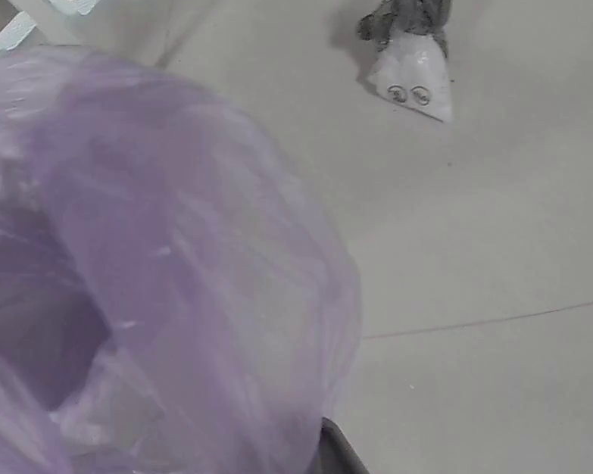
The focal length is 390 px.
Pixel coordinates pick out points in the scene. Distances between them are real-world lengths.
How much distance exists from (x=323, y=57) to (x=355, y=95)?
80mm

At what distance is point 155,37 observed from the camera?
59.6cm

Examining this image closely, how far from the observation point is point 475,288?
1.258ft

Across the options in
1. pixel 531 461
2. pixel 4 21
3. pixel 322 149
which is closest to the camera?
pixel 531 461

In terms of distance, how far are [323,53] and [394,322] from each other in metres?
0.362

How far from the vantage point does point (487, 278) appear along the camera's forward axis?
383mm

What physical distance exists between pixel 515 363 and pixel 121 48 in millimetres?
744

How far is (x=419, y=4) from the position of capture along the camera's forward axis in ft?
1.081

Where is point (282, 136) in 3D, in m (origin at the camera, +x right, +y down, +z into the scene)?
(-0.017, -0.127, 0.488)

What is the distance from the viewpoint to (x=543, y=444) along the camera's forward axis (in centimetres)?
32.3

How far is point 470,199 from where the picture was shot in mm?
408

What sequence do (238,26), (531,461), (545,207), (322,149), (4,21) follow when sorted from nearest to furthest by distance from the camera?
1. (531,461)
2. (545,207)
3. (322,149)
4. (238,26)
5. (4,21)

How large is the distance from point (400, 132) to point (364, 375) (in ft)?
0.907

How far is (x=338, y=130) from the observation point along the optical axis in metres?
0.467

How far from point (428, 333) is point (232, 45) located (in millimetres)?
479

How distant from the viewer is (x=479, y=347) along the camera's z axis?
14.43 inches

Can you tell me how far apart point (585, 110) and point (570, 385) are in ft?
1.037

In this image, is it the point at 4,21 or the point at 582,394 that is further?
the point at 4,21

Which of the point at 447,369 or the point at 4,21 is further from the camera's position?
the point at 4,21

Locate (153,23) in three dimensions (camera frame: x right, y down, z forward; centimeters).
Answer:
(-25.3, -37.6, 61.0)

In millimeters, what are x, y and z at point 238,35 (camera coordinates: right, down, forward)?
(-87, -307, 550)

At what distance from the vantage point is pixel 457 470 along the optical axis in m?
0.337

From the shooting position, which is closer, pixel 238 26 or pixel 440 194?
pixel 440 194
